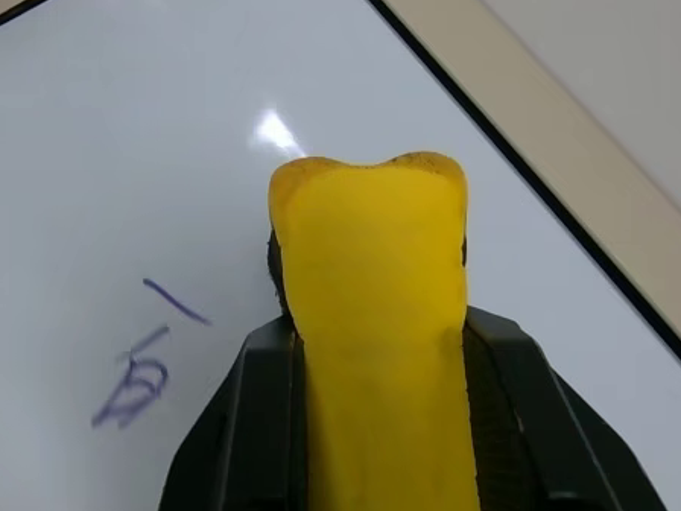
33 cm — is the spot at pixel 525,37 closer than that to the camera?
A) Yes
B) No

A

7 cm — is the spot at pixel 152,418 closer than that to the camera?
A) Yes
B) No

B

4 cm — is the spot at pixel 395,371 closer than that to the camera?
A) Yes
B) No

B

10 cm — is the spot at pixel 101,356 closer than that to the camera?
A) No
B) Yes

A

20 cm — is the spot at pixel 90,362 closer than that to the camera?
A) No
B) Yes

B

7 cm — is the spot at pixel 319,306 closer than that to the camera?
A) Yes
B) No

B

